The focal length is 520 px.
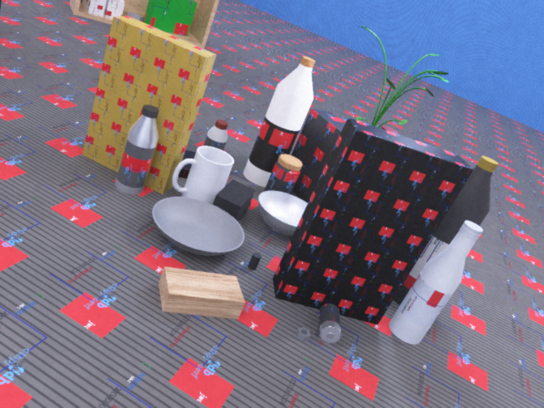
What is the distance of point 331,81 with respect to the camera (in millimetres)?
2729

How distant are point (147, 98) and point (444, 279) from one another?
0.62 m

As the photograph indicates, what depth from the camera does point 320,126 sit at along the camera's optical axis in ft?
4.01

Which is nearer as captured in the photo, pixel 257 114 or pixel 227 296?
pixel 227 296

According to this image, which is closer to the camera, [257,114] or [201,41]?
[257,114]

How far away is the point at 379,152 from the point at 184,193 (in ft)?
1.42

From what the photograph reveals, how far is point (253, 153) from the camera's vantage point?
4.067 ft

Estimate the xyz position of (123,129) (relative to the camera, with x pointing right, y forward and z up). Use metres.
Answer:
(-0.293, 1.006, 0.148)

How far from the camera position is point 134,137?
94.0 centimetres

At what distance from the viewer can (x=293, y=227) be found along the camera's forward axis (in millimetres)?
1032

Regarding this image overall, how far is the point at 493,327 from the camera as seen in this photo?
1076mm

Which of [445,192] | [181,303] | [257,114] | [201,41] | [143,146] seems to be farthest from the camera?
[201,41]

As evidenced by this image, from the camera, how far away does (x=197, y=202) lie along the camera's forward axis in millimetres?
994

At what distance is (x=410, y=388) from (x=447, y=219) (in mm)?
300

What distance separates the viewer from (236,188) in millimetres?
1055

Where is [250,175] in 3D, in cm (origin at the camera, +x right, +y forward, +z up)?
(-5.2, 125.0, 6.9)

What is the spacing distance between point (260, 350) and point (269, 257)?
10.18 inches
